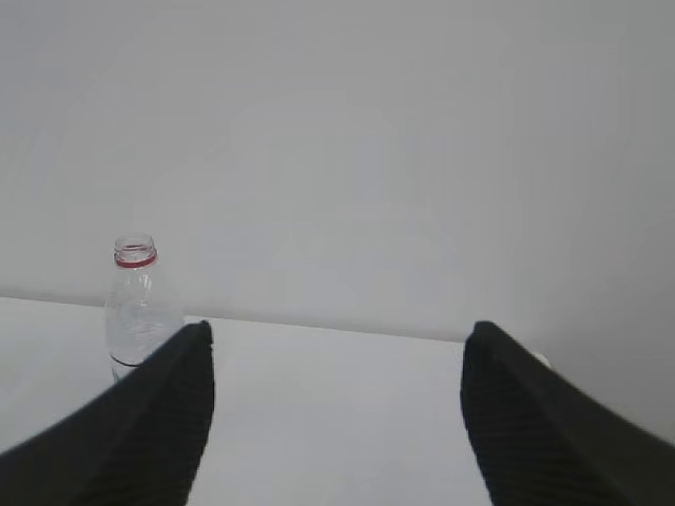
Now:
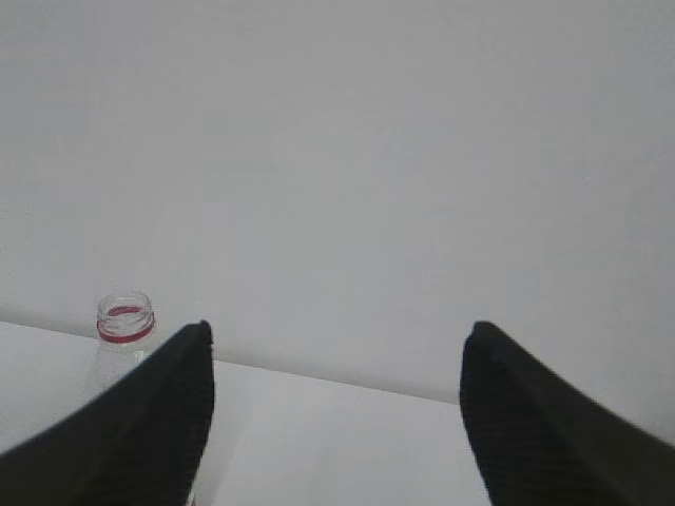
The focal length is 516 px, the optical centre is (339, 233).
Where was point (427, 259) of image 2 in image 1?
[365, 216]
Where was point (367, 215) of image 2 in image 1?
[314, 181]
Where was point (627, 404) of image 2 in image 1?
[529, 325]
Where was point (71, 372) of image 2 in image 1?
[69, 330]
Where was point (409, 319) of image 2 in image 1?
[354, 268]
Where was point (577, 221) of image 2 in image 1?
[477, 178]
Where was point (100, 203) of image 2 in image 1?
[89, 183]
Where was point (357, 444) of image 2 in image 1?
[315, 367]
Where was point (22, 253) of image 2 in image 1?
[19, 231]
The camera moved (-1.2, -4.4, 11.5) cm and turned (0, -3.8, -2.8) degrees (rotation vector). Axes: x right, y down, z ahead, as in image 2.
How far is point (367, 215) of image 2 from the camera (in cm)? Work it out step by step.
Same point in image 1: (314, 181)
Lens distortion: small
Without the rotation = (314, 181) rotated by (0, 3.8, 2.8) degrees = (351, 181)
Parallax in y = 181 - 215 = -34 px
Pixels from centre = 181 - 233 = -52 px
Depth = (focal length * move down - pixels from centre * move ahead) / parallax = (516 * (-4.4) - (-52) * 11.5) / (-34) = (-2270.4 - (-598)) / (-34) = -1672.4 / (-34) = 49.2 cm
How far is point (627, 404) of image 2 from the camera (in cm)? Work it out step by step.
Same point in image 1: (529, 325)
Lens distortion: small
Without the rotation = (529, 325) rotated by (0, 3.8, 2.8) degrees = (564, 338)
Parallax in y = 338 - 404 = -66 px
Pixels from centre = 338 - 233 = 105 px
Depth = (focal length * move down - pixels from centre * move ahead) / parallax = (516 * (-4.4) - 105 * 11.5) / (-66) = (-2270.4 - 1207.5) / (-66) = -3477.9 / (-66) = 52.7 cm
